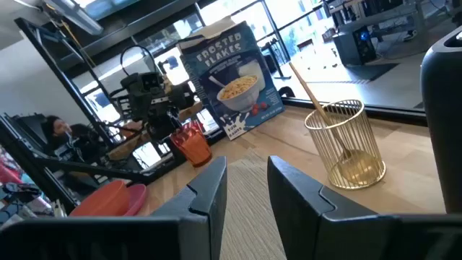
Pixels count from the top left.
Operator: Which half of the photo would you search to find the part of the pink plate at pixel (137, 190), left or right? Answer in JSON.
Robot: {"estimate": "left"}
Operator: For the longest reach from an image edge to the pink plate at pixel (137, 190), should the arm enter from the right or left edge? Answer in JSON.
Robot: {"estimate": "right"}
